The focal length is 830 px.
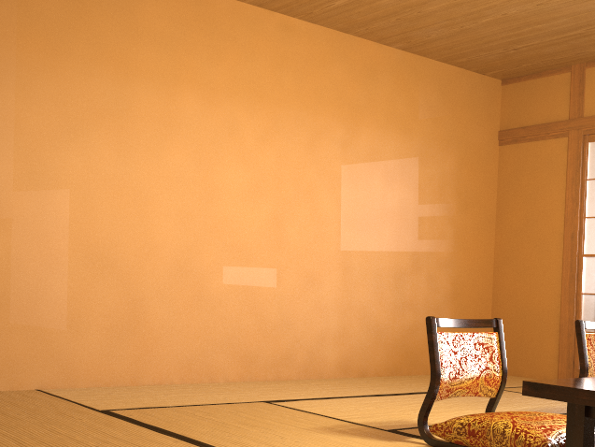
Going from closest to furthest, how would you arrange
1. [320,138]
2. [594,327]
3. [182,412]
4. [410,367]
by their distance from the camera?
1. [182,412]
2. [594,327]
3. [320,138]
4. [410,367]

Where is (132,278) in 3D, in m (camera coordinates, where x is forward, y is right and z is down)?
(4.98, -1.00, 0.33)

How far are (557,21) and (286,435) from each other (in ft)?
11.7

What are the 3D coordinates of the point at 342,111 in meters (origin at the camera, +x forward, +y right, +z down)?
(6.07, 0.32, -0.80)

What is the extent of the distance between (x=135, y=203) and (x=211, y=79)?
3.20 feet

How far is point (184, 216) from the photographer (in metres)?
5.22

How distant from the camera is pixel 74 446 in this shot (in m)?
3.07

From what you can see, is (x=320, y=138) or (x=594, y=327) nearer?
(x=594, y=327)

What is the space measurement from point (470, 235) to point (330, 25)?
214 centimetres

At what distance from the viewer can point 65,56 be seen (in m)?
4.79

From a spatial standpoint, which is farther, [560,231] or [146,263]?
[560,231]

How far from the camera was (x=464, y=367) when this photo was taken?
3612mm

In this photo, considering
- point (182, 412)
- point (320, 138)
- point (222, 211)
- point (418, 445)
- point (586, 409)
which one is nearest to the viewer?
point (586, 409)

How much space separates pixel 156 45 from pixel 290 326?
2059 millimetres

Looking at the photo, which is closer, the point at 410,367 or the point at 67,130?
the point at 67,130

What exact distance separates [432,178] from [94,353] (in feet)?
10.2

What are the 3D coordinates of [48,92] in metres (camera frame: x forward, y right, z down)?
(4.71, -1.40, -0.74)

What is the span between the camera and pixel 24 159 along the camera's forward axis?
15.1 feet

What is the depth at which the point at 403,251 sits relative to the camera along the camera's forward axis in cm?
642

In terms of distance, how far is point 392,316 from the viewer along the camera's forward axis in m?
6.32

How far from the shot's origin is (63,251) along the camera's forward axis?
4.73 m

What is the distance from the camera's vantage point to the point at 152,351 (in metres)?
5.05

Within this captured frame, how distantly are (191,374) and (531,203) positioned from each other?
3.26m
